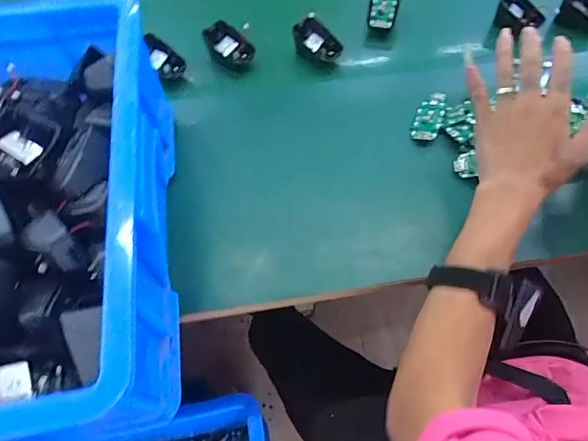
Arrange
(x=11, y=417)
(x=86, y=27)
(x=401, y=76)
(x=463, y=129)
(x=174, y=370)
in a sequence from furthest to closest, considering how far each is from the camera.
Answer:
(x=401, y=76)
(x=463, y=129)
(x=86, y=27)
(x=174, y=370)
(x=11, y=417)

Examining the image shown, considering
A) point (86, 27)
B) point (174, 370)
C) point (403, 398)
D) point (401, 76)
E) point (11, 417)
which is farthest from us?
point (401, 76)

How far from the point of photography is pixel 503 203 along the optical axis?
0.36 metres

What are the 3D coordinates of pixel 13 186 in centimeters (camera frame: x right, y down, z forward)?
(-23.4, -2.7, 37.5)

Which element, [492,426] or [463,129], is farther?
[463,129]

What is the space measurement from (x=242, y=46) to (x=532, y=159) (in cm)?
40.7

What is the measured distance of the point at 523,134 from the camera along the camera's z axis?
15.62 inches

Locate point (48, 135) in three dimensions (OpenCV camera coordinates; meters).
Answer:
(-0.221, -0.075, 0.405)

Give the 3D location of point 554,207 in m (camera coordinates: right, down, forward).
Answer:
(0.300, -0.014, 0.472)

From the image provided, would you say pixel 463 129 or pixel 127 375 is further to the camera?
pixel 463 129

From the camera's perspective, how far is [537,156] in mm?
382

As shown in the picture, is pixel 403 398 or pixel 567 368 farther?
pixel 567 368

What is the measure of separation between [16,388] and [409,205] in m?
0.58

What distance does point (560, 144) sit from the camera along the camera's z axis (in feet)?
1.24

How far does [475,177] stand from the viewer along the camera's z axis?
479 mm

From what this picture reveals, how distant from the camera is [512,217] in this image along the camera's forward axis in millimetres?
356

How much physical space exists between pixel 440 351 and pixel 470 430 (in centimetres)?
8.1

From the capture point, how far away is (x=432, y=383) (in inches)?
12.59

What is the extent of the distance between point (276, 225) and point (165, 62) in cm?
28.1

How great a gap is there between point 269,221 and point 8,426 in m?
0.47

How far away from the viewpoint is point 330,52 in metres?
0.59

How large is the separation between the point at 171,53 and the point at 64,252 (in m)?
0.36

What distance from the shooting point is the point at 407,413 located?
12.66 inches
